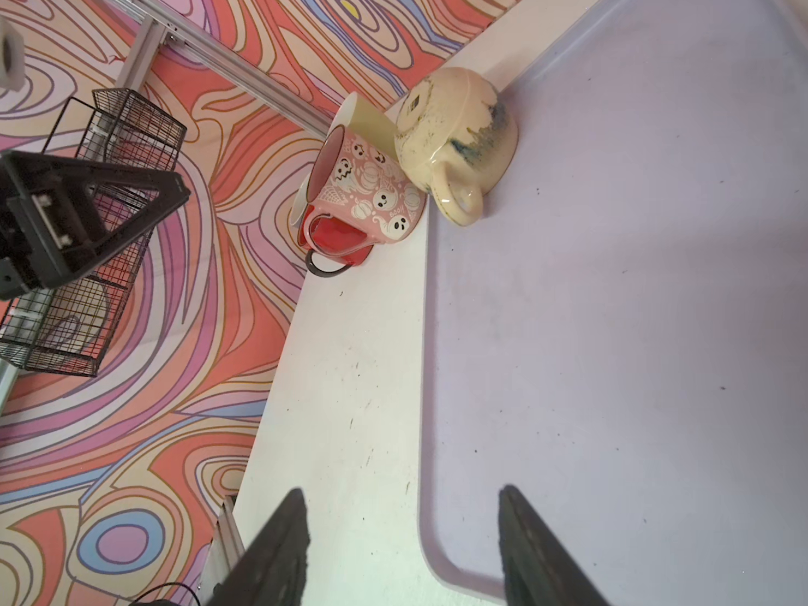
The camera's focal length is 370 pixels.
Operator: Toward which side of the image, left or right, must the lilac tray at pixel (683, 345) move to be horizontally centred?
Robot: Left.
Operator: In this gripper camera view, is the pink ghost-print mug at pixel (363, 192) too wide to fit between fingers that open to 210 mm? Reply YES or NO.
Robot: NO.
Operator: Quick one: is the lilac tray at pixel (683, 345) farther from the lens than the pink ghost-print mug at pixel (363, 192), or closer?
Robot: Closer.
